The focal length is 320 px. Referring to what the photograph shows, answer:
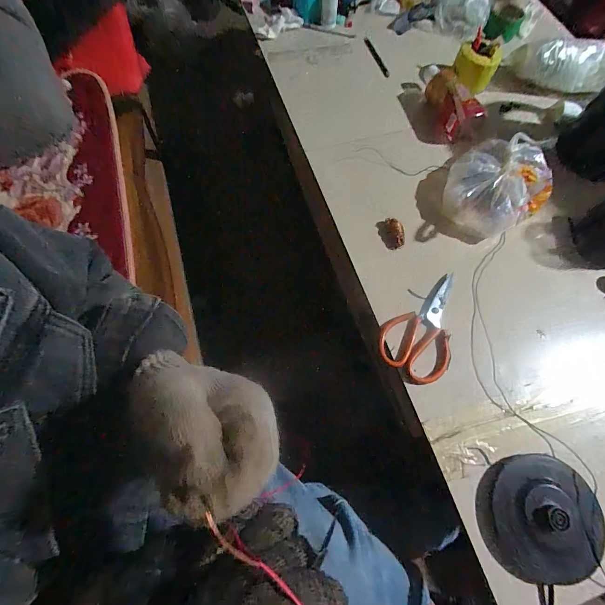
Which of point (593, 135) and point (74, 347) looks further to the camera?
point (593, 135)

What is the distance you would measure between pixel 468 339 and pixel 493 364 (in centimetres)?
5.1

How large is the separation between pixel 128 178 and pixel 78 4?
458 millimetres

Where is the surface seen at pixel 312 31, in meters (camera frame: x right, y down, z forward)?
(0.023, -0.662, 0.784)

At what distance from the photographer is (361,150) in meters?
0.644

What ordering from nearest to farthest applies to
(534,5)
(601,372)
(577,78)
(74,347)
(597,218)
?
(74,347)
(601,372)
(597,218)
(577,78)
(534,5)

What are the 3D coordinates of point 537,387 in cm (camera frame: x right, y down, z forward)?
(35.4, 12.8, 48.4)

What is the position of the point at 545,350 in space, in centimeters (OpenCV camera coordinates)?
(38.6, 7.6, 51.0)

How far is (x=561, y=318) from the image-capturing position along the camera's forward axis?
1.747 feet

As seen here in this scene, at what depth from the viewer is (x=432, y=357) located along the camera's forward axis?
495 millimetres

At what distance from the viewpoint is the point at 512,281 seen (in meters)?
0.553

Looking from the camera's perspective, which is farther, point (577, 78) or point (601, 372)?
point (577, 78)

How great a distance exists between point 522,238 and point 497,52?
1.353 ft

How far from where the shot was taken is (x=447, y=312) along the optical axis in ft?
1.705

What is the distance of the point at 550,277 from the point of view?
0.564m

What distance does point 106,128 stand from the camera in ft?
2.585

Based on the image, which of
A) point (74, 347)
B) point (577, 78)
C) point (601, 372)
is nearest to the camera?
point (74, 347)

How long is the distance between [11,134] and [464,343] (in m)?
1.090

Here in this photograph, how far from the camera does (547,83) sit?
0.726 metres

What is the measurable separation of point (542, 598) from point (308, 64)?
101.8cm

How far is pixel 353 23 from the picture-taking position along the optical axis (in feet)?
2.724

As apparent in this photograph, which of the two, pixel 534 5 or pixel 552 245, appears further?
pixel 534 5

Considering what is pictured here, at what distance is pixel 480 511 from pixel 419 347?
226mm
